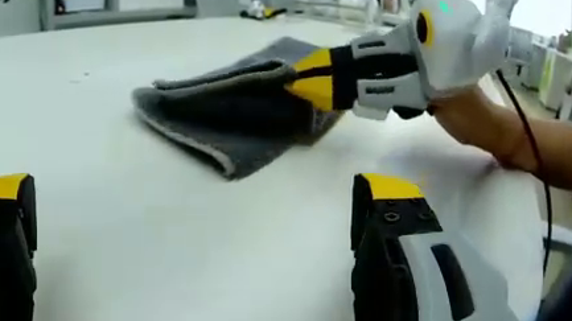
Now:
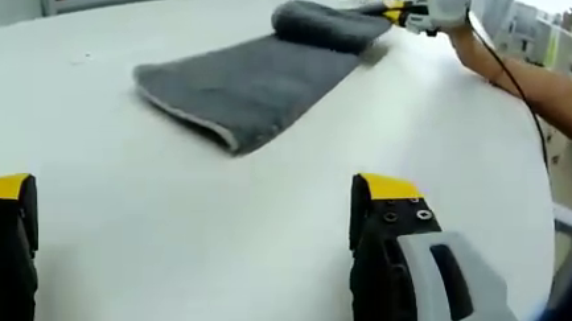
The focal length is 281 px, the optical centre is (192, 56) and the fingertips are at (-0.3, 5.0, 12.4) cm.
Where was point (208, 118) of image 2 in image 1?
[205, 142]
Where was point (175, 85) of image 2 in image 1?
[172, 108]
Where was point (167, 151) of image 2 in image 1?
[163, 171]
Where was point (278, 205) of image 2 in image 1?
[273, 227]
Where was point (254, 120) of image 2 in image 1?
[250, 145]
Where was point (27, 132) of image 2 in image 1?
[25, 144]
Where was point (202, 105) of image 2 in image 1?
[200, 129]
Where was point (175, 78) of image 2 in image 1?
[172, 101]
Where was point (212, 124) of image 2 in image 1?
[209, 149]
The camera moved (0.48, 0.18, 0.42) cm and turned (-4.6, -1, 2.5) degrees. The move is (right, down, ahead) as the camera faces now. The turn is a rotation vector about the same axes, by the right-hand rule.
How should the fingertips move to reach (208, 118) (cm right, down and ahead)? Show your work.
Match in image 1: (205, 142)
Lens distortion: small
Corrected for the turn = (205, 142) rotated by (4.6, 1, -2.5) degrees = (213, 117)
Shift in x = 213 − 208 = 5 px, too small to triangulate
Estimated depth ≈ 22.0 cm
Right of the camera ≈ 1.3 cm
Down from the camera ≈ 5.0 cm
From the fingertips = (right, down, depth) − fingertips = (1.3, 5.0, 22.0) − (-0.3, 5.0, 12.4) = (1.6, 0.0, 9.6) cm
Is that point where the fingertips would close? no
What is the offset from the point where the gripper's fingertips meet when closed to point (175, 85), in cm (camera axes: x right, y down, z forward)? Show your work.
Match in image 1: (172, 108)
Lens distortion: small
Corrected for the turn = (172, 108) rotated by (4.6, 1, -2.5) degrees = (179, 86)
Shift in x = 179 − 175 = 4 px, too small to triangulate
Estimated depth ≈ 28.5 cm
Right of the camera = (x − centre x) × depth / focal length = (175 − 192) × 28.5 / 281 = -1.7 cm
Down from the camera = (y − centre y) × depth / focal length = (85 − 56) × 28.5 / 281 = 2.9 cm
From the fingertips = (right, down, depth) − fingertips = (-1.7, 2.9, 28.5) − (-0.3, 5.0, 12.4) = (-1.4, -2.1, 16.1) cm
Is that point where the fingertips would close? no
